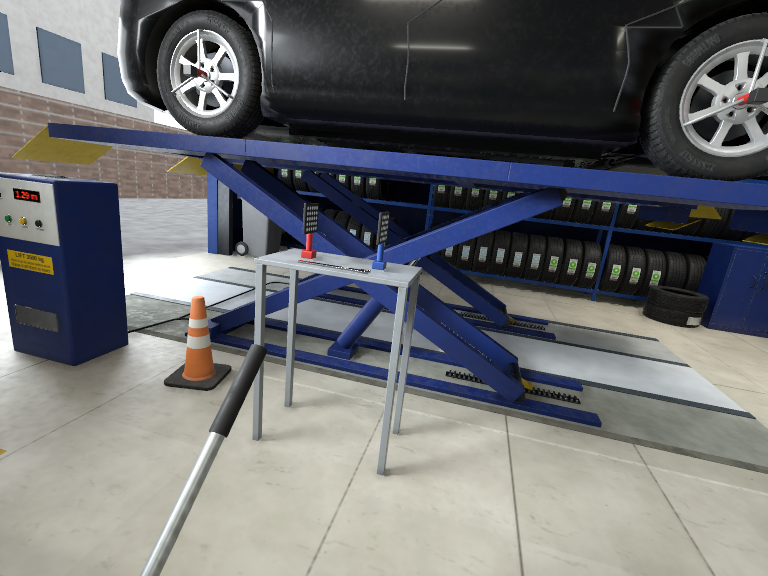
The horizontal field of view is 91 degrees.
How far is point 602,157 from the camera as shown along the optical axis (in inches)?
94.34

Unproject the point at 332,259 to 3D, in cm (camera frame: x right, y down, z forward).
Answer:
(-21.4, -11.8, 157.5)

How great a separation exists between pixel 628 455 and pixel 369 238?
13.271 feet

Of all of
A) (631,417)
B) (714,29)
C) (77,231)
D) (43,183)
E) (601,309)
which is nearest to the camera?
(714,29)

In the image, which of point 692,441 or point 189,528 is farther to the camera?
point 692,441

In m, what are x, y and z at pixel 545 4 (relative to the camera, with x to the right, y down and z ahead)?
(0.721, -1.266, 1.696)

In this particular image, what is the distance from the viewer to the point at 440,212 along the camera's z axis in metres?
5.752

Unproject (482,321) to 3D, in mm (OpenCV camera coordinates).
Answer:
(904, 307, 3484)

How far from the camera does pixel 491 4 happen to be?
1746mm

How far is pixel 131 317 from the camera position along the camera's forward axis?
2787mm

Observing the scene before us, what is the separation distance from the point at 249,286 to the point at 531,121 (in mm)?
3024

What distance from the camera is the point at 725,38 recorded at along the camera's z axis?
157.5cm

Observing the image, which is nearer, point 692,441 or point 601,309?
point 692,441

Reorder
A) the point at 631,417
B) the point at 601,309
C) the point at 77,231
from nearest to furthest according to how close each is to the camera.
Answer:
the point at 77,231 → the point at 631,417 → the point at 601,309

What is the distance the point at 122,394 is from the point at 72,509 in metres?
0.717

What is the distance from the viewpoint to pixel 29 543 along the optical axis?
110.8 cm

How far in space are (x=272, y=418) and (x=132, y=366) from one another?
954mm

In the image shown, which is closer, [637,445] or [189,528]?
[189,528]

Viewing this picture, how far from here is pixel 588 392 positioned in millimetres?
2398

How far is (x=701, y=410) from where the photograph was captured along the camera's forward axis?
7.628 ft

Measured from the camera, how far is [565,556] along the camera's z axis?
1252 mm

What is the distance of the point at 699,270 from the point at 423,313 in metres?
4.191

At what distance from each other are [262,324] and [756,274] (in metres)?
5.000
